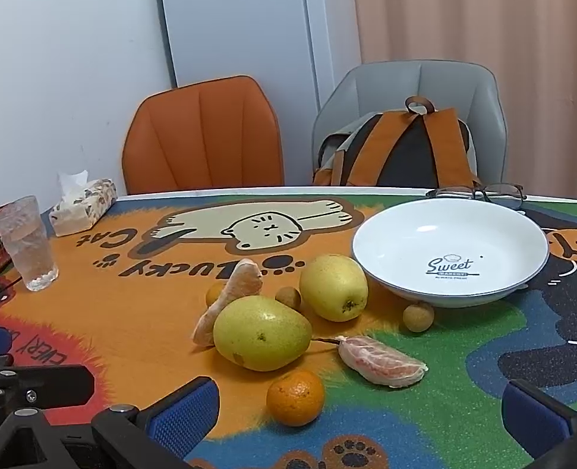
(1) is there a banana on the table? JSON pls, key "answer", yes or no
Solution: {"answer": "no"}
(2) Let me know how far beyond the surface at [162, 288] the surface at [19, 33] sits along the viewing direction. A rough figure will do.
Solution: 330mm
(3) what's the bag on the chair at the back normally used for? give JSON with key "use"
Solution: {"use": "carrying belongings on your back"}
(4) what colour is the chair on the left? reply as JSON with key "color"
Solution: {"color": "orange-brown"}
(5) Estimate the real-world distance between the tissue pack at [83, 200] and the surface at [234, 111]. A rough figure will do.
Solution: 618mm
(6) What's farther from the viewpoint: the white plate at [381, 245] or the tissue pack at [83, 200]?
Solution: the tissue pack
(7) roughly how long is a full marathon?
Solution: A marathon is about 42.2 km long.
